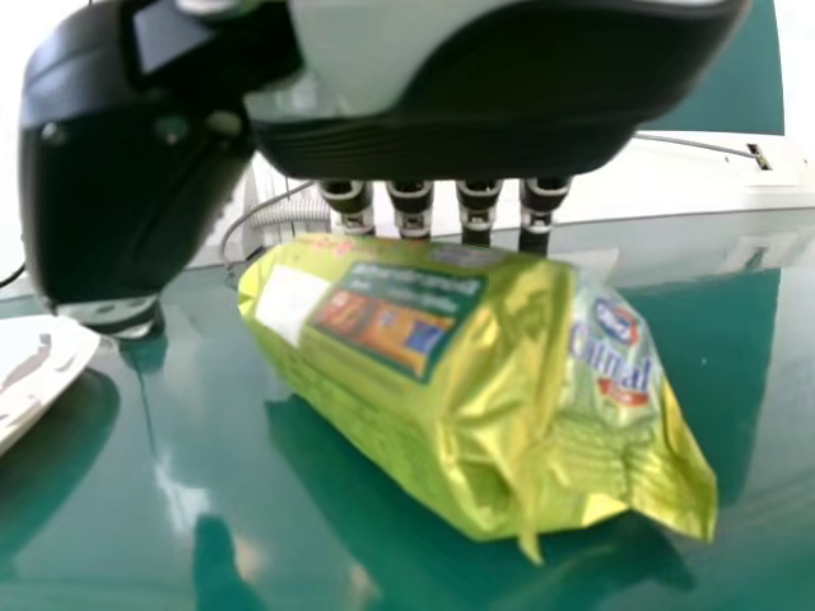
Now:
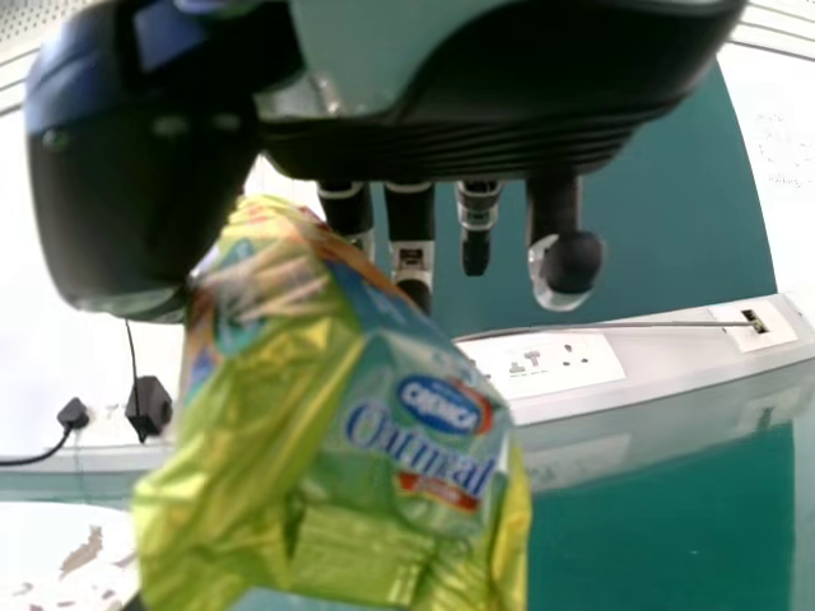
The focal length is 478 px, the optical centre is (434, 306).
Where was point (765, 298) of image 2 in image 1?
[773, 137]
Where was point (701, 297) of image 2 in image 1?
[705, 121]
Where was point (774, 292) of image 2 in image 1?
[782, 133]
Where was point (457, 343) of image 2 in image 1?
hidden
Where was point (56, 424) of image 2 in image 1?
[19, 243]
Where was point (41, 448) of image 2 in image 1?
[5, 271]
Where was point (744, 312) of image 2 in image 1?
[749, 145]
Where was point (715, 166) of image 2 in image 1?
out of view
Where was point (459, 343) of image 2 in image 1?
hidden
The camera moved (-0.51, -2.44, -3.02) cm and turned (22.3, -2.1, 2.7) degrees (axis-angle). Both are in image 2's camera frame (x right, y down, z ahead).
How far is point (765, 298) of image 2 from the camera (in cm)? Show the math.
Same point in image 1: (773, 137)
Lens distortion: too large to triangulate
Depth ≈ 63.2 cm
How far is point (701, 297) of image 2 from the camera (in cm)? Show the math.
Same point in image 1: (705, 121)
Lens distortion: too large to triangulate
Depth ≈ 63.3 cm
